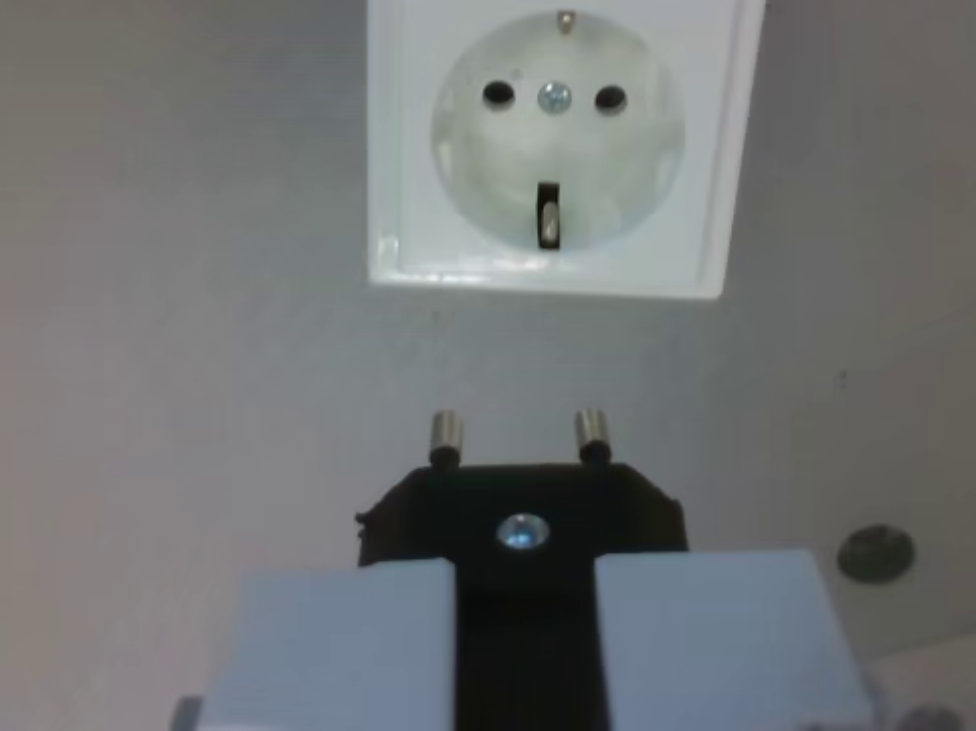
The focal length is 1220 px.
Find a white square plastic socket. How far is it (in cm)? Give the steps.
Location: (564, 15)
Endpoints: (369, 71), (750, 88)
Span in pixels = sqrt((750 - 369)^2 + (88 - 71)^2) = 381 px
Actual span: about 5.8 cm
Distance from the camera = focal length * actual span / span in pixels = 1220 * 5.8 / 381 = 18.6 cm
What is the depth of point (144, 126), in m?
0.245
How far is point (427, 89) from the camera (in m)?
0.187
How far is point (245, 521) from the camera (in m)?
0.289
